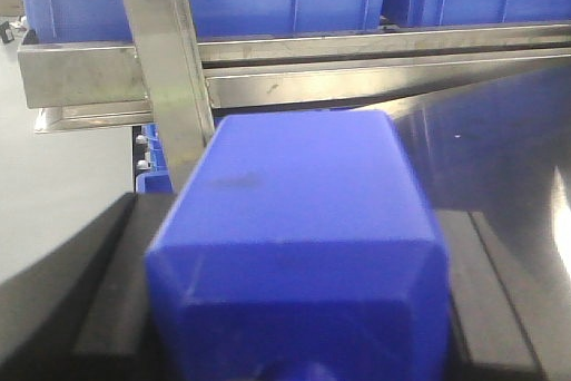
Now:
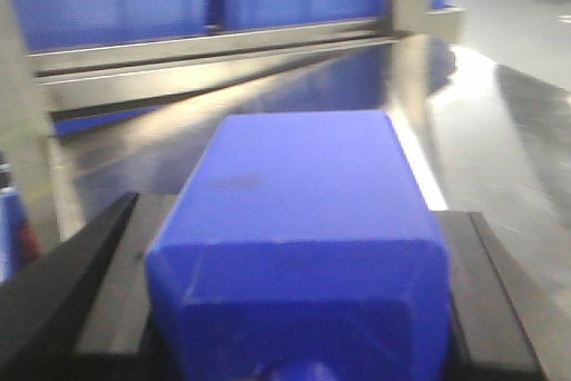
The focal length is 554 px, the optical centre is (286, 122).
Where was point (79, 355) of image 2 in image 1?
on the gripper
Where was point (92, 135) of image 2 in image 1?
hidden
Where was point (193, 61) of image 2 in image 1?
[368, 61]
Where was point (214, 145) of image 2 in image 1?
moved
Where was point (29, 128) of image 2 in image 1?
[191, 125]
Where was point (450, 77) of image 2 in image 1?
out of view
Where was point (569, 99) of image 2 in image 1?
out of view
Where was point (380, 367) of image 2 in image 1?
on the gripper
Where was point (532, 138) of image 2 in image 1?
out of view
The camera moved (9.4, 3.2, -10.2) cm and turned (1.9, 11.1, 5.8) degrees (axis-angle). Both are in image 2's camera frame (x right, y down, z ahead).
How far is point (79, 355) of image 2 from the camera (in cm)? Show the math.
Match in image 1: it moves with the camera, so can't triangulate
Depth by eye ≈ 7.6 cm
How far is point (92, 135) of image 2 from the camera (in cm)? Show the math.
Match in image 1: hidden, so can't triangulate
Depth by eye ≈ 72.1 cm
